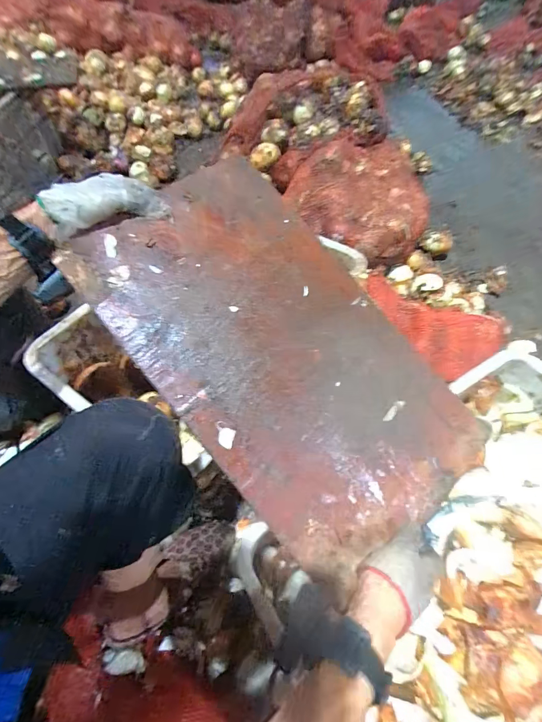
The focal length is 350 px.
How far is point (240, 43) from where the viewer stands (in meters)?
1.953

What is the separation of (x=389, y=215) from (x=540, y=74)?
6.433ft

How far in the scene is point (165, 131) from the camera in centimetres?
134.0

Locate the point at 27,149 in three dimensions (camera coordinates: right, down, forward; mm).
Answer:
(-807, -701, 1170)

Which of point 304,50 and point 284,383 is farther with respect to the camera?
point 304,50

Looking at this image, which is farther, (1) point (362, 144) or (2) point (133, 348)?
(1) point (362, 144)

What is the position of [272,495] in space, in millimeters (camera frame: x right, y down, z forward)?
(2, 151, 394)

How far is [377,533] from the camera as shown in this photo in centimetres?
40.6

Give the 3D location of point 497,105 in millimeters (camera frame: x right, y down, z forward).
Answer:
(1059, -1198, 1653)

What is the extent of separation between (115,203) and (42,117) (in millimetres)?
1214

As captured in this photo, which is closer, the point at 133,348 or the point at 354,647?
the point at 354,647

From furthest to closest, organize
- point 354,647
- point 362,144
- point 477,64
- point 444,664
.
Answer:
1. point 477,64
2. point 362,144
3. point 444,664
4. point 354,647

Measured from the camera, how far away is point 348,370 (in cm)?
45.7

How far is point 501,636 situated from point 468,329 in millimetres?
517

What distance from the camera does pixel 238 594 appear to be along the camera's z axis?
596 mm

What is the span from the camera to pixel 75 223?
1.361 ft

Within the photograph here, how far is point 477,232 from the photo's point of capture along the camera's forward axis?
1.165 meters

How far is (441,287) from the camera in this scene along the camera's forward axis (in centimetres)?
79.2

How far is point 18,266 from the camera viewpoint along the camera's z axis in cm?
39.3

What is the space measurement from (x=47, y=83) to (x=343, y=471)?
5.166ft

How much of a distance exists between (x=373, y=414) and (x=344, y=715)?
28.3 centimetres

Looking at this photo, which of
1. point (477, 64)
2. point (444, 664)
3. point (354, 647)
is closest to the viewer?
point (354, 647)

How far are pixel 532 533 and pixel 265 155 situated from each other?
112.2 cm
